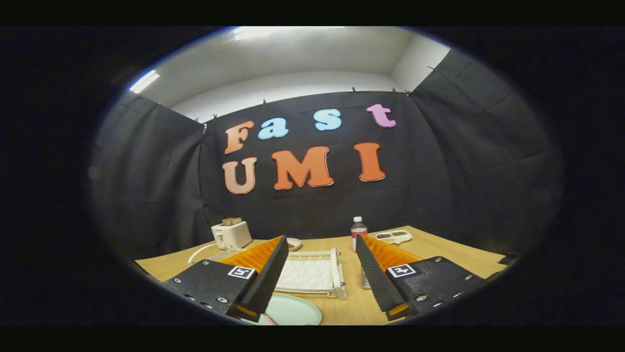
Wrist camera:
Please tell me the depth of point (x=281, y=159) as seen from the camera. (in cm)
91.6 centimeters
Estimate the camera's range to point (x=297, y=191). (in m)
0.891 meters
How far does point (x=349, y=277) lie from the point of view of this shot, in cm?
39.9 centimeters
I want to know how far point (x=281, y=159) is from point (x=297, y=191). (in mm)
238 millimeters
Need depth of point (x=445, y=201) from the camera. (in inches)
30.6 inches
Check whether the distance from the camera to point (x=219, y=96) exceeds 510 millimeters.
yes
